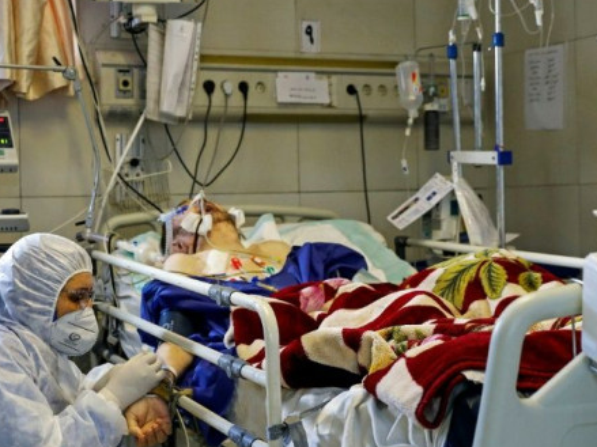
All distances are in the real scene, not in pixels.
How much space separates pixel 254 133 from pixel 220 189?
0.28 meters

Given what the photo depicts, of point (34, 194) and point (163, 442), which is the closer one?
point (163, 442)

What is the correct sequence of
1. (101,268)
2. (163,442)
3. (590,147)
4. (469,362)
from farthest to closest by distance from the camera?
(590,147), (101,268), (163,442), (469,362)

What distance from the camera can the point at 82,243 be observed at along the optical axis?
3.73m

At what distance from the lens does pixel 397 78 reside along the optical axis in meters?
4.32

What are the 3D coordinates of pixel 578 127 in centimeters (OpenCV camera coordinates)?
(114, -39, 429)

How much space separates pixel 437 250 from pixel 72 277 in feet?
6.11

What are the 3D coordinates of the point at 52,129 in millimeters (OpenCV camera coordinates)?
(-948, -361, 4002)

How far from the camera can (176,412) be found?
260cm

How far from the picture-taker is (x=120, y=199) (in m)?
4.08

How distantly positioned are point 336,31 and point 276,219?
0.86 meters

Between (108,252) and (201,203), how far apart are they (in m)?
0.38

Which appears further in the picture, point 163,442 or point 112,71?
point 112,71

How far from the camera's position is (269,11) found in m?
4.34

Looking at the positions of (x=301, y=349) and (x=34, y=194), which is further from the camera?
(x=34, y=194)

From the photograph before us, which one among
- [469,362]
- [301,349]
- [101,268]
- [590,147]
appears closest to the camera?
[469,362]

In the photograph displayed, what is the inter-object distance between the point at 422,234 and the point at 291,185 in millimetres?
596

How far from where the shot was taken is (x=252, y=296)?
2.16 m

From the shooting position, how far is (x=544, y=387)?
5.39 ft

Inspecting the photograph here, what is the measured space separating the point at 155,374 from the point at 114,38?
1.93m

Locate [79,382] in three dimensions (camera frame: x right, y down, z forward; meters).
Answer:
(-0.56, 0.41, 2.68)

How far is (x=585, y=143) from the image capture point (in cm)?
425

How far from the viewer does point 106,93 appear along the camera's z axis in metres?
3.98
